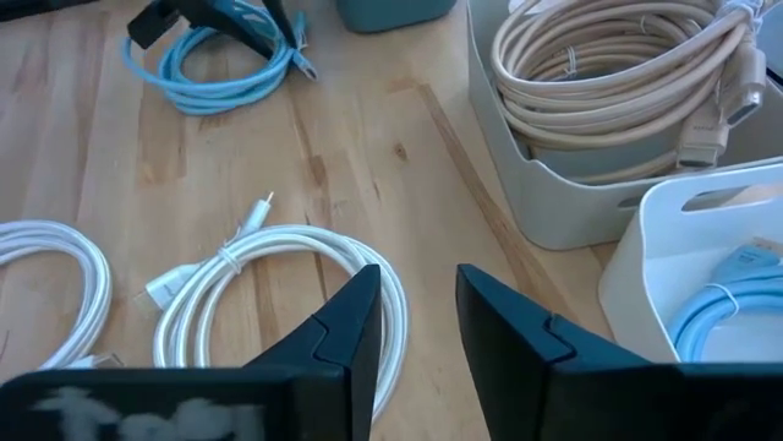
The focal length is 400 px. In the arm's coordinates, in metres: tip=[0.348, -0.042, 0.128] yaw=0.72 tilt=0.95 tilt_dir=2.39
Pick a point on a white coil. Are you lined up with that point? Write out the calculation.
White coil: at (275, 288)
Where the gripper would land if it went straight down: (440, 390)
Error right in the picture ≈ -0.106 m
Error up in the picture ≈ 0.065 m
Picture right, in the arm's axes = (cos(yaw), sin(yaw)) = (cos(0.72), sin(0.72)) = (0.752, 0.659)
Picture up, in the arm's axes = (-sin(yaw), cos(yaw)) = (-0.659, 0.752)
Move = error right · picture right + error up · picture up = -0.106 · (0.752, 0.659) + 0.065 · (-0.659, 0.752) = (-0.123, -0.021) m
Target = tip + move = (0.348, -0.042) + (-0.123, -0.021) = (0.225, -0.063) m
Length of the move = √((-0.123)² + (-0.021)²) = 0.125 m
Lined up (within 0.02 m)? 0.125 ≥ 0.02, so no
